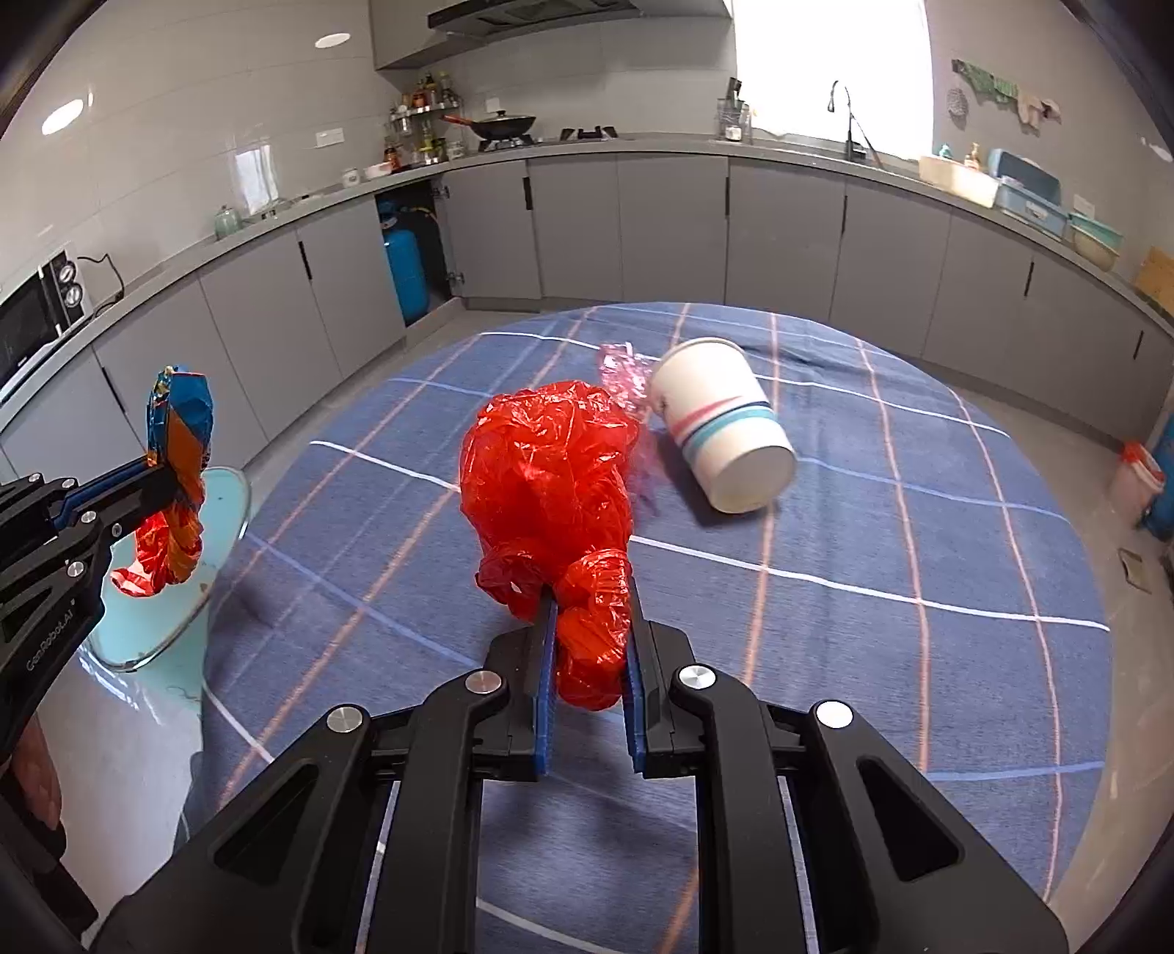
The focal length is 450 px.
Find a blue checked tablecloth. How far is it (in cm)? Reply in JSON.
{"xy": [881, 588], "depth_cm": 19.1}
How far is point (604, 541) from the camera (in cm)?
11.3
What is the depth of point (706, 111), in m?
1.520
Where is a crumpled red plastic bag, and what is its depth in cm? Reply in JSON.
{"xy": [547, 470], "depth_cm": 10.6}
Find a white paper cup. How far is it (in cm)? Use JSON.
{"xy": [723, 426], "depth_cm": 21.9}
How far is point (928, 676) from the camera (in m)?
0.150
